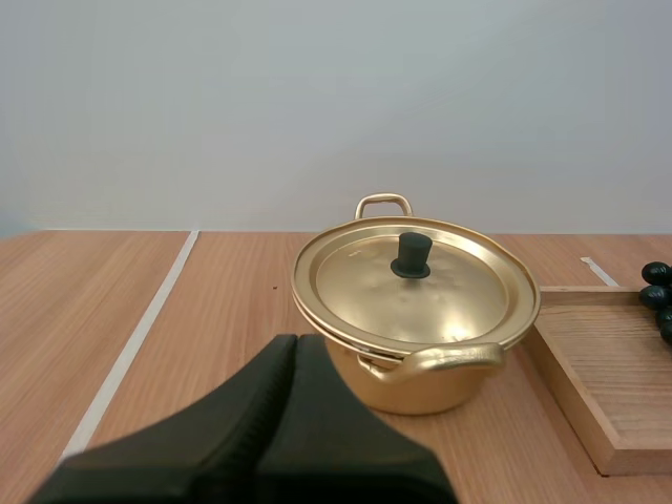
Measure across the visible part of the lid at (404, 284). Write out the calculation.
Physical size ≈ 15.8 cm
Edges: (311, 240), (518, 339)
Size in the image = √((518 - 311)² + (339 - 240)²) = 229 px
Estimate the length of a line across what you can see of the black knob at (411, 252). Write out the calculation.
Physical size ≈ 3.0 cm
Edges: (409, 277), (413, 232)
Size in the image = √((413 - 409)² + (277 - 232)²) = 45 px
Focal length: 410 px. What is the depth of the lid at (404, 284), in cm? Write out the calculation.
Depth = focal length · physical size / size in the image = 410 · 15.8 / 229 = 28.3 cm
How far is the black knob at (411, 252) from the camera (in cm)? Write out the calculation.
Depth = focal length · physical size / size in the image = 410 · 3.0 / 45 = 27.3 cm
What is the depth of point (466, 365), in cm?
19.2
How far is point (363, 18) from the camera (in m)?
0.378
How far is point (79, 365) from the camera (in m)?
0.295
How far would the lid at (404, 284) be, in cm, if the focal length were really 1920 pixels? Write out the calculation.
Depth = focal length · physical size / size in the image = 1920 · 15.8 / 229 = 132.5 cm
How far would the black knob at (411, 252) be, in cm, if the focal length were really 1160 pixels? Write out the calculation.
Depth = focal length · physical size / size in the image = 1160 · 3.0 / 45 = 77.3 cm
